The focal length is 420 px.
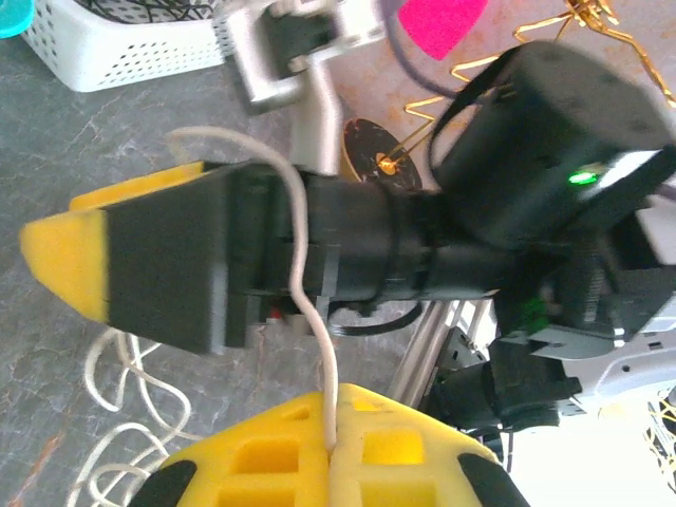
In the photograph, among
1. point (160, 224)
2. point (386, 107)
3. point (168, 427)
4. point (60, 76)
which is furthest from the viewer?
point (386, 107)

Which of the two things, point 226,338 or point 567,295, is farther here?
point 567,295

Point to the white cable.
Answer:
(299, 254)

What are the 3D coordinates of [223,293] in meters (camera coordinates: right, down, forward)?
(-0.034, 0.012, 0.131)

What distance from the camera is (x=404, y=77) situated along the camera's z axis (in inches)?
24.41

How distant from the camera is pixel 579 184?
13.7 cm

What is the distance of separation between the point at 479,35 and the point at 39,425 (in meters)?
0.615

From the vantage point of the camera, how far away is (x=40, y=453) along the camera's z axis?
9.12 inches

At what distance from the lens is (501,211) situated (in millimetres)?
153

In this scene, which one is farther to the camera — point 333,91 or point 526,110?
point 333,91

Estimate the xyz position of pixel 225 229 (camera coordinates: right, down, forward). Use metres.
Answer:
(-0.032, -0.007, 0.125)

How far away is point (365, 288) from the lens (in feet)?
0.519

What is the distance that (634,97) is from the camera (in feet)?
0.491

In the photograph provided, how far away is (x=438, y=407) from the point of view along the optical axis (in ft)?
1.429

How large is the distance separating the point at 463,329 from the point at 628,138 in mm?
453

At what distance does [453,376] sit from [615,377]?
0.157m

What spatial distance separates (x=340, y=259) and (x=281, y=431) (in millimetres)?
81

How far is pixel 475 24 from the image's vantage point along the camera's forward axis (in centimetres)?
54.1
